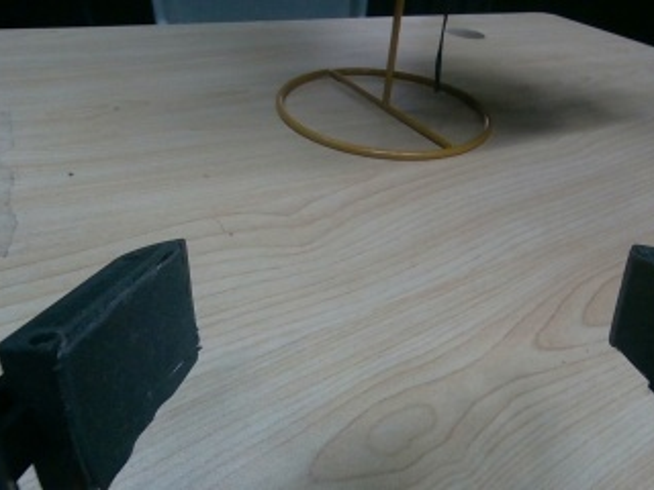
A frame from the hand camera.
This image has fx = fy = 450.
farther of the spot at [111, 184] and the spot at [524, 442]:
the spot at [111, 184]
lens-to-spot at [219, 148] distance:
0.279 meters
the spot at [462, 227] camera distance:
0.226 meters
